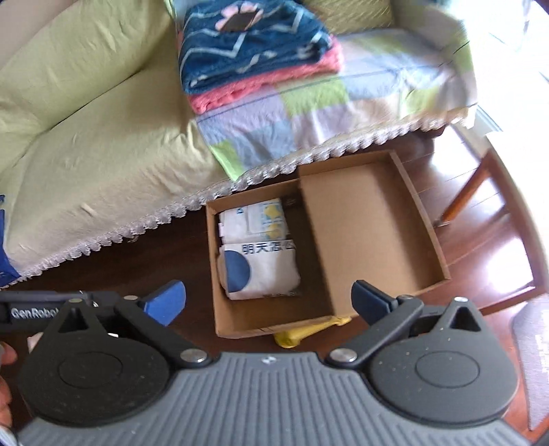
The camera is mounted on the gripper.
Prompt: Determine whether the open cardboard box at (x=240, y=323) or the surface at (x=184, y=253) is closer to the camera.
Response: The open cardboard box at (x=240, y=323)

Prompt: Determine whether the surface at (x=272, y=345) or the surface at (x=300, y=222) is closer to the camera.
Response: The surface at (x=300, y=222)

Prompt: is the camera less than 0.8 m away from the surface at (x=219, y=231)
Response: Yes

